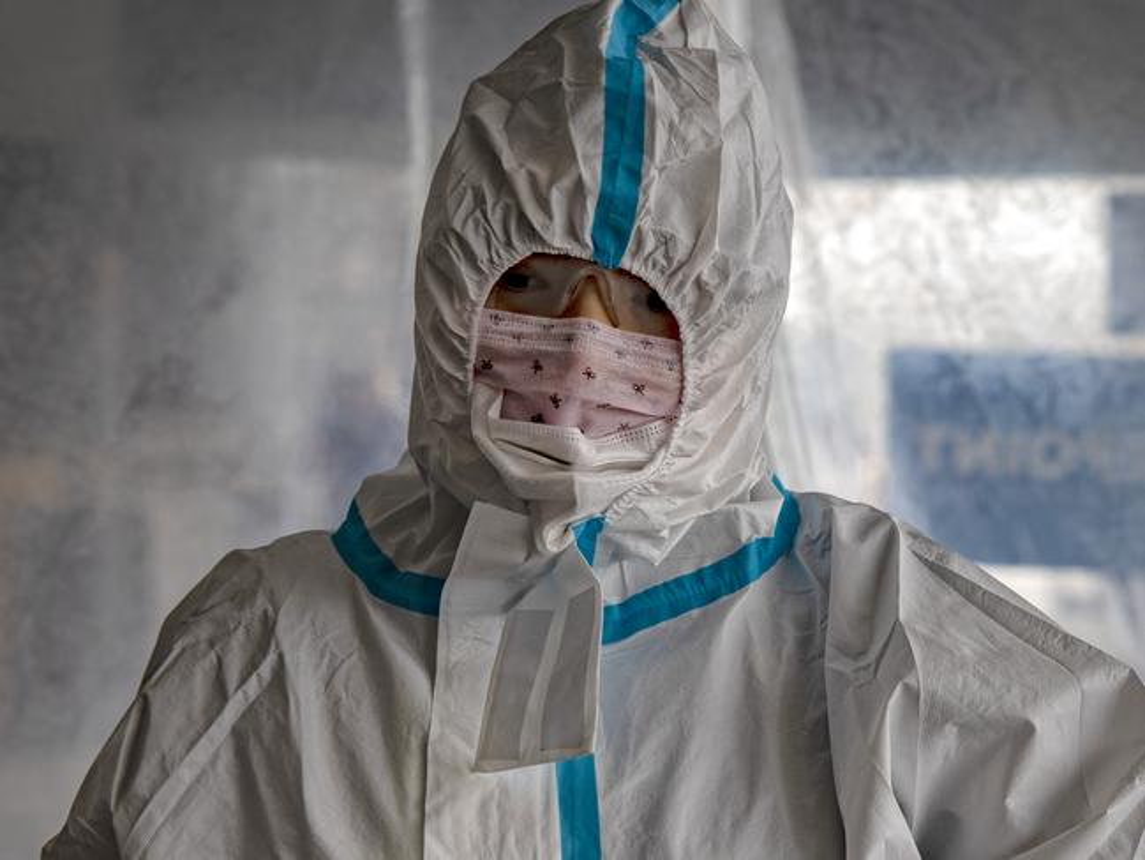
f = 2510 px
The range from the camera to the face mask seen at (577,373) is 1.28 metres.
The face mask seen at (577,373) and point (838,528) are 0.17 metres apart.
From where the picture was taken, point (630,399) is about 1.29 metres away.
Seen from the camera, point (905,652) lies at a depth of 1.26 metres.
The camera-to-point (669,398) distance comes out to 1.30 metres.
